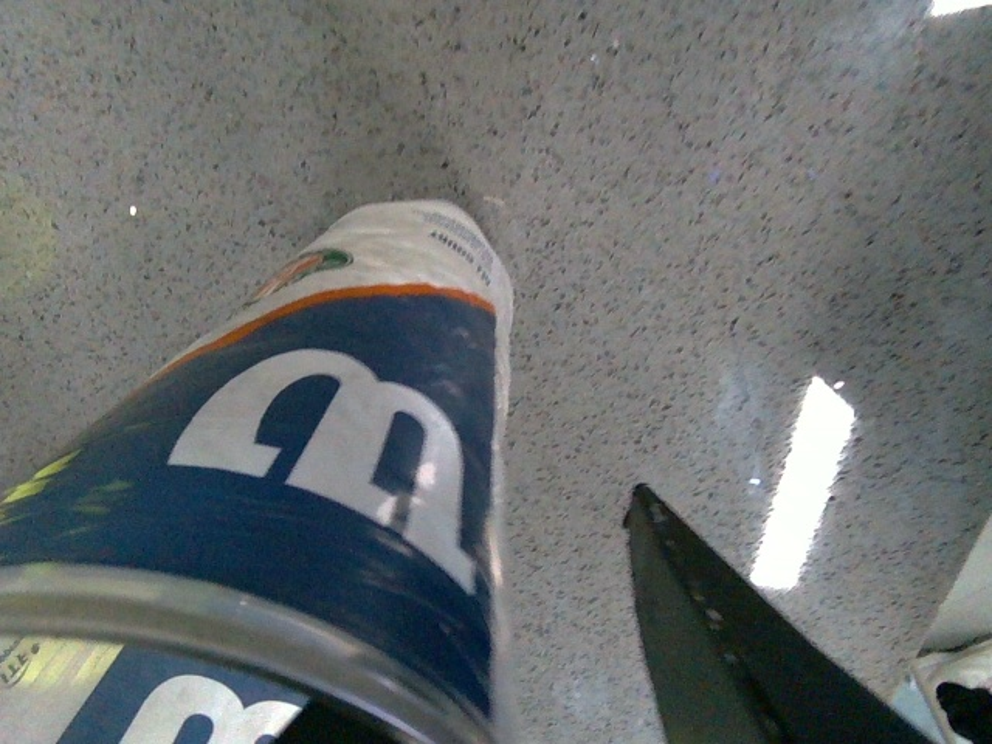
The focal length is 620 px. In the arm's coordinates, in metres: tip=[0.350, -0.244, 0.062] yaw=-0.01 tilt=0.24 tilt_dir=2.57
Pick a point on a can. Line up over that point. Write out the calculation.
Can: at (296, 467)
Going straight down, the gripper lands at: (599, 285)
Offset right in the image ≈ -0.026 m
Offset up in the image ≈ 0.022 m (measured parallel to the ground, though from here the point appears below the landing spot)
Image right, in the arm's axes = (cos(yaw), sin(yaw)) = (cos(-0.01), sin(-0.01)) = (1.000, -0.010)
Image up, in the arm's axes = (-sin(yaw), cos(yaw)) = (0.010, 1.000)
Move = offset right × image right + offset up × image up = -0.026 × (1.000, -0.010) + 0.022 × (0.010, 1.000) = (-0.026, 0.022) m
New position = tip + move = (0.350, -0.244) + (-0.026, 0.022) = (0.324, -0.222) m
Distance to move = √((-0.026)² + 0.022²) = 0.034 m
Lined up already (within 0.02 m)? 0.034 ≥ 0.02, so no
